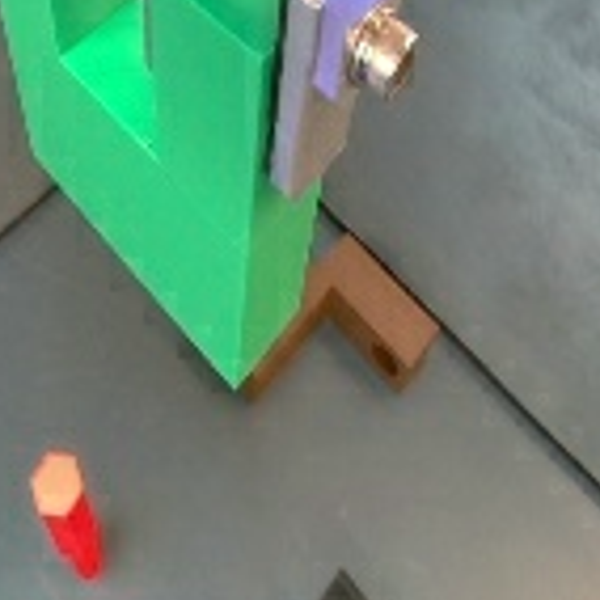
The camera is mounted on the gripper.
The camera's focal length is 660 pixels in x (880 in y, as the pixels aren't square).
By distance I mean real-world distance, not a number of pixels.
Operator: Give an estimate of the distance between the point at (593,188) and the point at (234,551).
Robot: Around 255 mm, point to point.
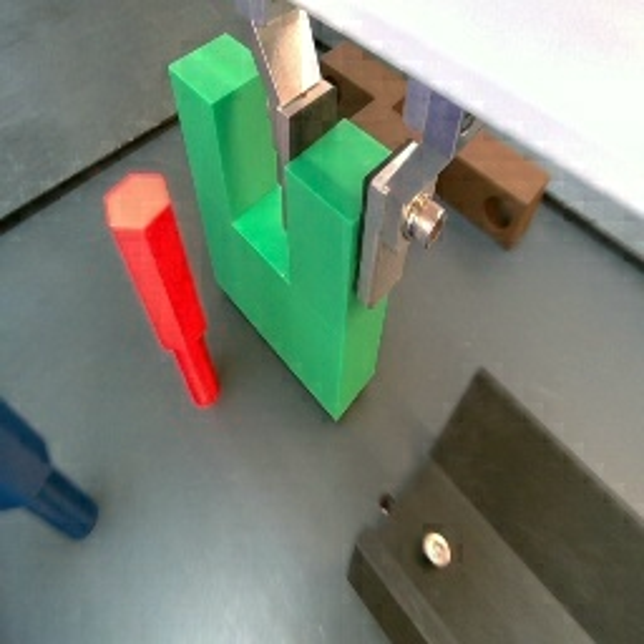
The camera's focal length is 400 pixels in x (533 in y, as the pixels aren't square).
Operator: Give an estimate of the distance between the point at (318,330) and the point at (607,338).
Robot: Around 175 mm, point to point.
